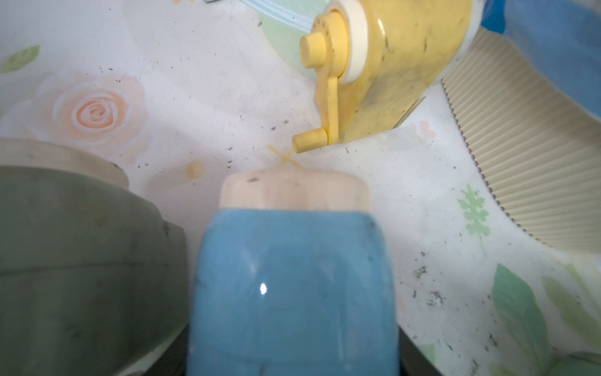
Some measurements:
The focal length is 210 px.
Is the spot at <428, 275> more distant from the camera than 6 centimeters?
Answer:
yes
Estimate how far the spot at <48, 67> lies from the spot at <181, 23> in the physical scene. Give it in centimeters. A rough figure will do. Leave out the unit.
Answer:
11
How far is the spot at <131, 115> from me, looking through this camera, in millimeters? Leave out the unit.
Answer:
158
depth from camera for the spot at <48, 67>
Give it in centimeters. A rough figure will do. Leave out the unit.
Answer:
17
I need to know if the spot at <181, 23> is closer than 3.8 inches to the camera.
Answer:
no
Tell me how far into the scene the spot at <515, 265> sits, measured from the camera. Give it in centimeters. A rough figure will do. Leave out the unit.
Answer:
15
